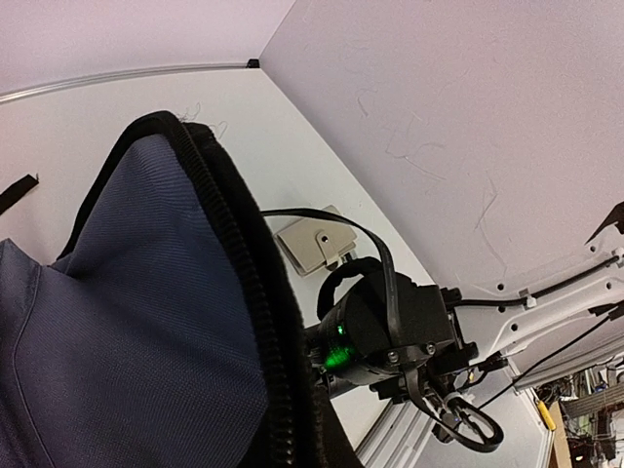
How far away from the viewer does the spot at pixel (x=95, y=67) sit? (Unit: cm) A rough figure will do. The depth is 47cm.
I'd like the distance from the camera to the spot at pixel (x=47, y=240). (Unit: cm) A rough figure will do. It's about 31cm away.
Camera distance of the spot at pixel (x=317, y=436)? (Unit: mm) I'd estimate 63mm.
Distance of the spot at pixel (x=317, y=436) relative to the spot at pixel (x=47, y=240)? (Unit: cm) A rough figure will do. Around 39cm, point to point.
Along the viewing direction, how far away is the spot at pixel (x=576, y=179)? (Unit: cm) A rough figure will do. It's about 46cm away.
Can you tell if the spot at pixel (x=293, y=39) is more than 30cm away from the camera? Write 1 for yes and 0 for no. 1
